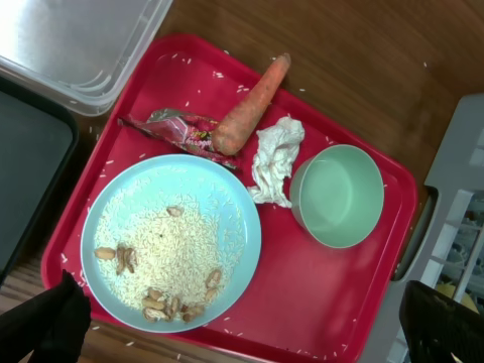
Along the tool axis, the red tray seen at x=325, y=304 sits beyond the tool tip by 0.243m.
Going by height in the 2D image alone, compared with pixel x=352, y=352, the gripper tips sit higher.
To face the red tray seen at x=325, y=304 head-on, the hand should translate 0.105m to the right and 0.258m down.
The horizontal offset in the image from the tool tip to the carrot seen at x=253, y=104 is 0.009m to the right.
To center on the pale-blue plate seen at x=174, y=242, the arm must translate left.
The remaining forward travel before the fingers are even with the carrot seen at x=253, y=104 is 0.273m.
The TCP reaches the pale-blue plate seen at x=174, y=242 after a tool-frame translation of 0.073m to the left, 0.137m down and 0.211m forward.
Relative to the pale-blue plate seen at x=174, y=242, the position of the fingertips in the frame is lower.
